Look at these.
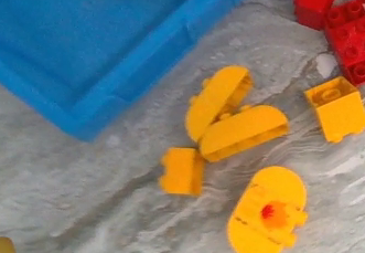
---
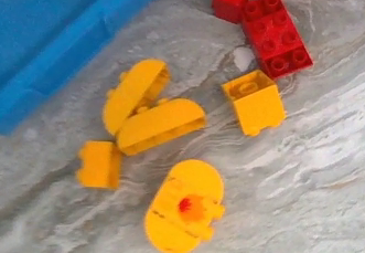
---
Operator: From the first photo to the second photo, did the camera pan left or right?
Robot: right
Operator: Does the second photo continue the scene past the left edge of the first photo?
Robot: no
